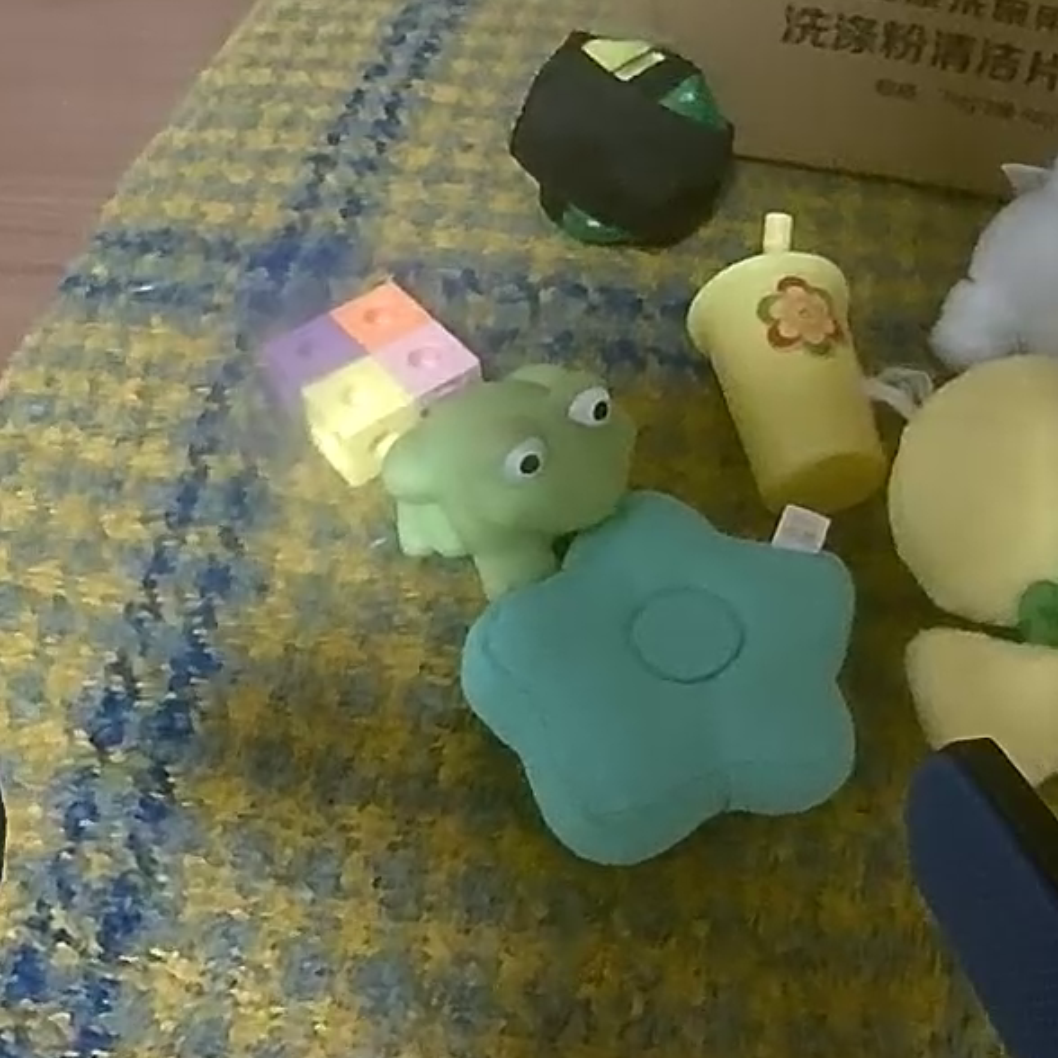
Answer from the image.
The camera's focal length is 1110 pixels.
Q1. Going by the photo, to move the yellow cup toy to where the patterned cloth at (292, 1026) is, would you go right or left?
A1. left

Q2. hey, in this photo is the teal flower-shaped cushion at (663, 686) on the left or right side of the patterned cloth at (292, 1026)?
A2. right

Q3. quick one: in the image, would the teal flower-shaped cushion at (663, 686) go down or up to get to the yellow cup toy?
A3. up

